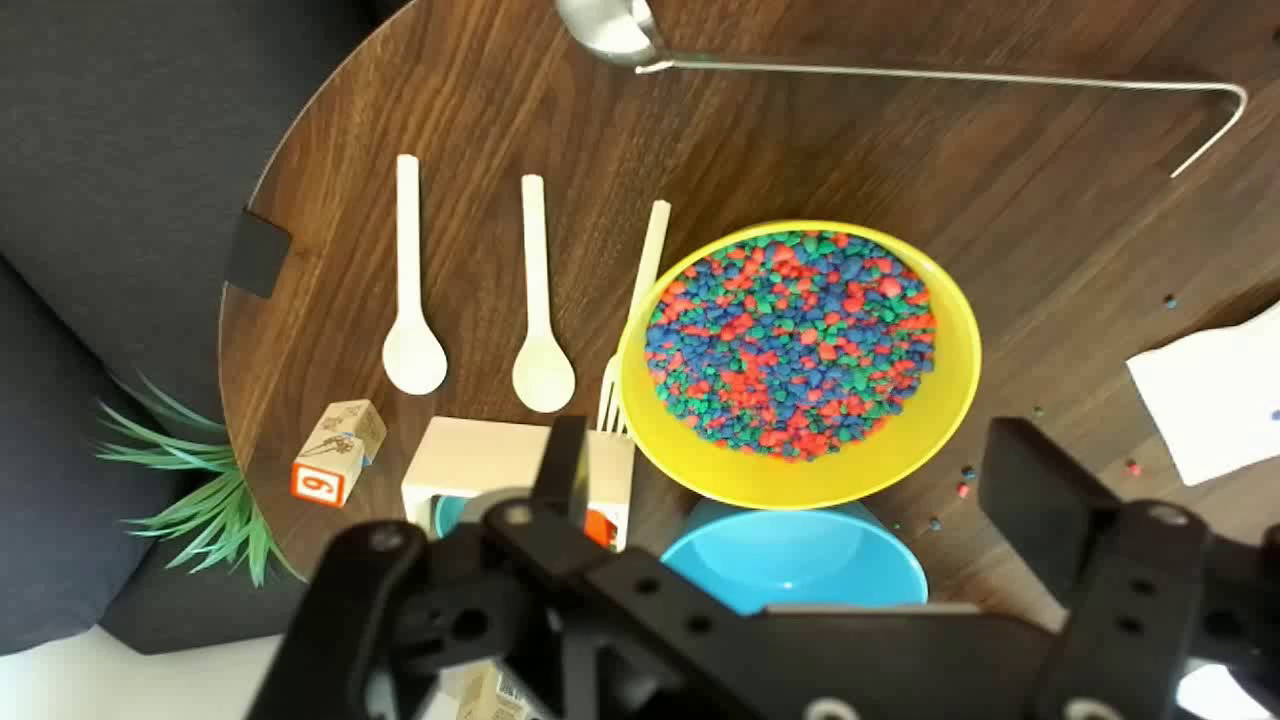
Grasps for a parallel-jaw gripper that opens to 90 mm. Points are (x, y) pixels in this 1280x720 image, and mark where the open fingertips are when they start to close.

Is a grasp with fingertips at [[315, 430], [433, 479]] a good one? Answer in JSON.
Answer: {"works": false, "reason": "blocked"}

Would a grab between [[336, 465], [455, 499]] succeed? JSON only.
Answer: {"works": false, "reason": "finger_hits_object"}

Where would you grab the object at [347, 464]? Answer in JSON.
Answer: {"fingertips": [[295, 438], [384, 459]]}

